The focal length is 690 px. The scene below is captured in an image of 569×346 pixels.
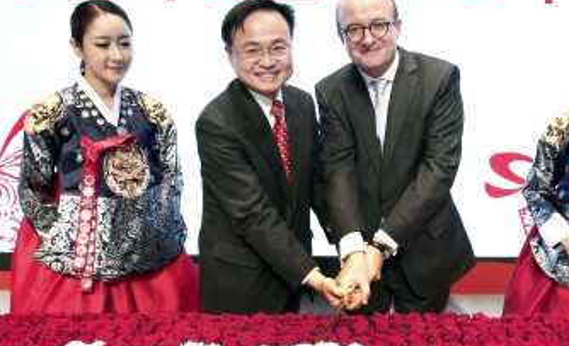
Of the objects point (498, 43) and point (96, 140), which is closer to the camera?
point (96, 140)

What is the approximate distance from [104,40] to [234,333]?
3.23 ft

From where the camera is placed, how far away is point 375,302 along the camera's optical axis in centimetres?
211

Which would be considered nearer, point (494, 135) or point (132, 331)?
point (132, 331)

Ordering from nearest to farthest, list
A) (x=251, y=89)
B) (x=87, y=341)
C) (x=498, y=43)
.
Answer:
(x=87, y=341) → (x=251, y=89) → (x=498, y=43)

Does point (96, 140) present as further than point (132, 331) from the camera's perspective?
Yes

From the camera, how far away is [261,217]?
1880 millimetres

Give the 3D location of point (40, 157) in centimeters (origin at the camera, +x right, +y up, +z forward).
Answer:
(-72, 4, 208)

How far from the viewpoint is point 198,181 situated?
3280 mm

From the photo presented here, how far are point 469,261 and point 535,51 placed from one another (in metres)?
1.40

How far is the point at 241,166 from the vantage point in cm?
191

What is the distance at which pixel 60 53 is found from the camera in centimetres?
328

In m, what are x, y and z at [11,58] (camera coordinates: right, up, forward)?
(-1.26, 0.53, 3.29)

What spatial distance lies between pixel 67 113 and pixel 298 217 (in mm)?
744

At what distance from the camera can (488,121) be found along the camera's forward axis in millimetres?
3190

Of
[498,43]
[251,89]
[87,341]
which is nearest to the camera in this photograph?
[87,341]

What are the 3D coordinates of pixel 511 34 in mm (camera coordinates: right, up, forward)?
(1037, 628, 3118)

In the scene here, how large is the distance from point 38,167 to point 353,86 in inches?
37.7

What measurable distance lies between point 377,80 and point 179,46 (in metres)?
1.46

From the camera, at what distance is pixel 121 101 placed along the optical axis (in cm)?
214

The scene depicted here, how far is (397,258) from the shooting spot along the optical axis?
2038 mm

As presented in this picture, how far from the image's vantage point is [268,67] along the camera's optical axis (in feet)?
6.04

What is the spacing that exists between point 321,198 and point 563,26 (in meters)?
1.69
